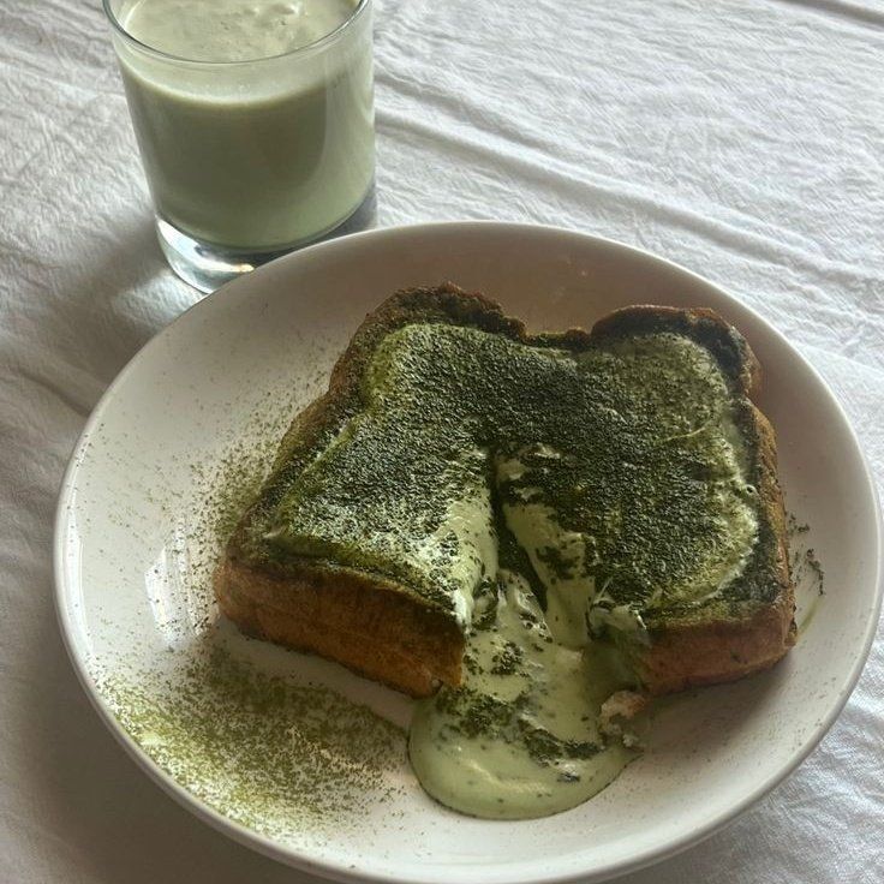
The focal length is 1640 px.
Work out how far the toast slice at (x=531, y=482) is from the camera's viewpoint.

38.6 cm

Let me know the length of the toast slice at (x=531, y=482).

12.3 cm

